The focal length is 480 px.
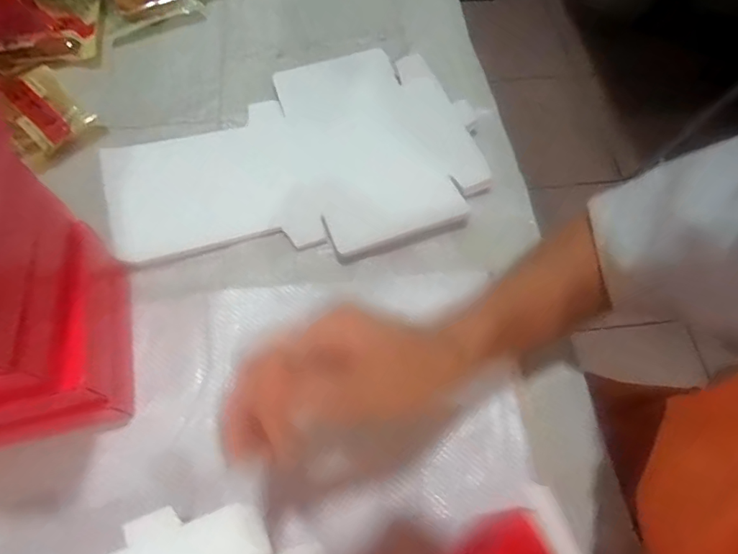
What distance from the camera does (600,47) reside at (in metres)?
1.604

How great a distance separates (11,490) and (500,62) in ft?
5.609

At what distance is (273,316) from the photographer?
402 mm

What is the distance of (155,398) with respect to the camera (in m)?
0.381

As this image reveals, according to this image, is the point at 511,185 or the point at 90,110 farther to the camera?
the point at 90,110

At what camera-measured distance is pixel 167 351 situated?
0.395m

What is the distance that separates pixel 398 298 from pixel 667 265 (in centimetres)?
20.8

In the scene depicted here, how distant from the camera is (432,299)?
0.419 m

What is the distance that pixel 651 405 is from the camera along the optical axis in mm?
444

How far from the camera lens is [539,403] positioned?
41.1 cm

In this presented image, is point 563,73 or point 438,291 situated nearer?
point 438,291

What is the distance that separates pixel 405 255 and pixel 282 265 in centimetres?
11.0

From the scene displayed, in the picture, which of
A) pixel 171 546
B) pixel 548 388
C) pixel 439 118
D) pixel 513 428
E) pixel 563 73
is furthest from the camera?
pixel 563 73

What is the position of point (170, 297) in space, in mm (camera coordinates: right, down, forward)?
(-167, 17, 407)

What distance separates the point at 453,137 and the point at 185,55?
31.8cm

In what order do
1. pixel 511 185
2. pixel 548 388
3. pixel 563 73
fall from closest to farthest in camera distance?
pixel 548 388, pixel 511 185, pixel 563 73

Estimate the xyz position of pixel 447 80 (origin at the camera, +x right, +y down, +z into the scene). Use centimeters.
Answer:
(8.7, -21.5, 53.0)

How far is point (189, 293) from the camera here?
0.407 meters

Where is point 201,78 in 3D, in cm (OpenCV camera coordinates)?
(-18.4, -21.8, 53.0)

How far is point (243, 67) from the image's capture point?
0.537m

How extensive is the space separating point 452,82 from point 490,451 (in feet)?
1.257

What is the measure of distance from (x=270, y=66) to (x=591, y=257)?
405 mm

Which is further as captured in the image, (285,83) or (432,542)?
(285,83)
